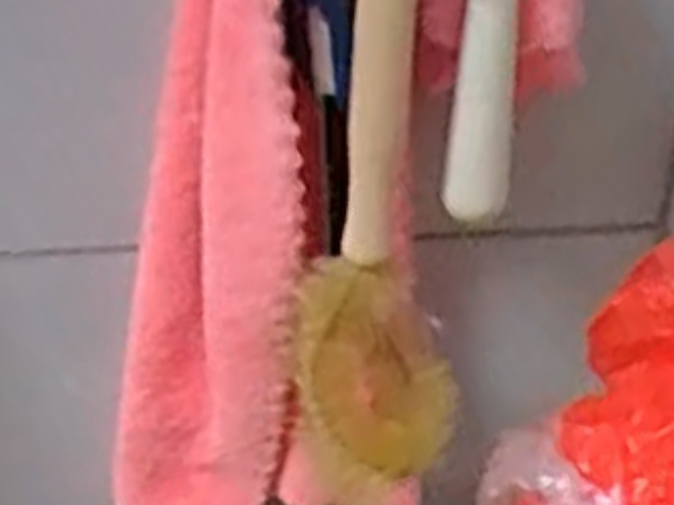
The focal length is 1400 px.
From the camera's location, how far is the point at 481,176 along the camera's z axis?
0.535m

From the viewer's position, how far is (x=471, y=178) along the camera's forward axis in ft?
1.740

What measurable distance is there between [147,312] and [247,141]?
0.110 m

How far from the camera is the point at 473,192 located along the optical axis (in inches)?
21.28

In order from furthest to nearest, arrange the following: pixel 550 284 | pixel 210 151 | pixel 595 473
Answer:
pixel 550 284
pixel 210 151
pixel 595 473

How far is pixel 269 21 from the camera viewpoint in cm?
50.6

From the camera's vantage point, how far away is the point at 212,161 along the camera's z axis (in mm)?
566

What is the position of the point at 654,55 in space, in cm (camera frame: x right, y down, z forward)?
(14.2, -8.8, 62.9)

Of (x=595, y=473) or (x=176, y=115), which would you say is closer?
(x=595, y=473)

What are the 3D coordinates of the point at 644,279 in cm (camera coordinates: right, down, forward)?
(9.2, 0.8, 41.4)

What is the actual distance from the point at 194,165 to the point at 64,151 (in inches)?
4.45

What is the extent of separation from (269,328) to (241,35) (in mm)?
124

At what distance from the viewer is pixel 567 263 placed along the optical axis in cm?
67.1

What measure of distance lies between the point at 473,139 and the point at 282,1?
88 millimetres

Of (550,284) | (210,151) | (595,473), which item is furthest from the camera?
(550,284)

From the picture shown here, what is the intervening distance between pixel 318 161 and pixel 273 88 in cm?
3.3

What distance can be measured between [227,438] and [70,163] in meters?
0.158

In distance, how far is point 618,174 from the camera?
0.656 metres

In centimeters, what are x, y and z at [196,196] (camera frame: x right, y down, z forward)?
(-5.7, -2.2, 58.0)

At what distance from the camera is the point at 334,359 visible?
54.5 cm

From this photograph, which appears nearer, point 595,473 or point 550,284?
point 595,473

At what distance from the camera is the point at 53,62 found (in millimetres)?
570
